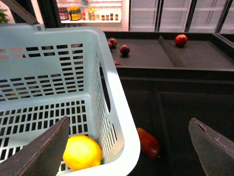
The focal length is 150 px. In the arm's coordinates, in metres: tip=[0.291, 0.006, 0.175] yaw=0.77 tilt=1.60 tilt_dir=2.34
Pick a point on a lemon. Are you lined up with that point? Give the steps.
Lemon: pixel (82, 152)
Spot straight below the gripper: (127, 175)
Offset right in the picture ≈ -0.077 m
Offset up in the picture ≈ 0.103 m
Picture right, in the arm's axes = (cos(yaw), sin(yaw)) = (cos(0.77), sin(0.77)) = (0.718, 0.696)
Picture up, in the arm's axes = (-sin(yaw), cos(yaw)) = (-0.696, 0.718)
Move = offset right × picture right + offset up × picture up = -0.077 × (0.718, 0.696) + 0.103 × (-0.696, 0.718) = (-0.127, 0.020) m
New position = tip + move = (0.291, 0.006) + (-0.127, 0.020) = (0.164, 0.026) m
Length of the move = √((-0.127)² + 0.020²) = 0.129 m
Lined up (within 0.02 m)? 0.129 ≥ 0.02, so no
